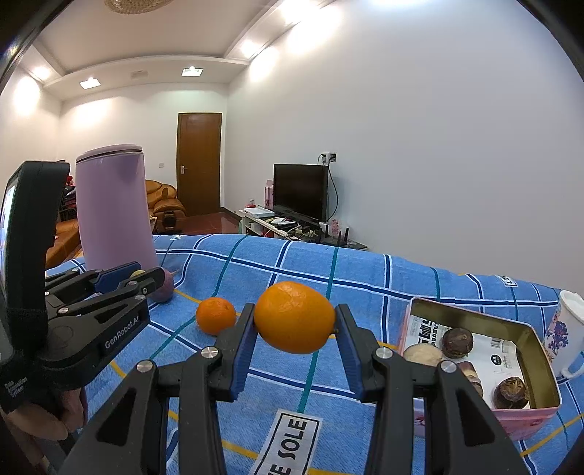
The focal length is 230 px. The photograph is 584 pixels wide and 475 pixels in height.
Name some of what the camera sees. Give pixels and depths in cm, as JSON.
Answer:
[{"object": "white wall", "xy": [438, 146], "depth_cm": 97.5}, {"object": "blue checked cloth", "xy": [358, 289], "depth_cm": 28.7}, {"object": "television", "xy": [300, 190], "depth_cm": 189.8}]

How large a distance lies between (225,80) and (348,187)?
12.446 feet

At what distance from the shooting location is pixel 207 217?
3.99 metres

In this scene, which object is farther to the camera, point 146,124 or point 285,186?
point 146,124

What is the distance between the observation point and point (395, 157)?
123.5 centimetres

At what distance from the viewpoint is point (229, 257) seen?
0.34 meters

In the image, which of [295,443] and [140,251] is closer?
[295,443]

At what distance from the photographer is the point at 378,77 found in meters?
1.14

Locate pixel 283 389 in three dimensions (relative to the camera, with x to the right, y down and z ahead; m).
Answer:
(-0.010, 0.122, 0.172)

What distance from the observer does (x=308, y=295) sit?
0.10 meters

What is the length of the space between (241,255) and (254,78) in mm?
3513

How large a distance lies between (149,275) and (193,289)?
163mm

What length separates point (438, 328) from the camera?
0.758 feet

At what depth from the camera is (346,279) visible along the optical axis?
29.7 cm

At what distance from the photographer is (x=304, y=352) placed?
100 mm

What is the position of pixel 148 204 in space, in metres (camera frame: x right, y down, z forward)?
(-2.258, -0.735, 2.883)

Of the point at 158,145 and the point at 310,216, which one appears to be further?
the point at 158,145

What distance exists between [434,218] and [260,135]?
2.42 meters
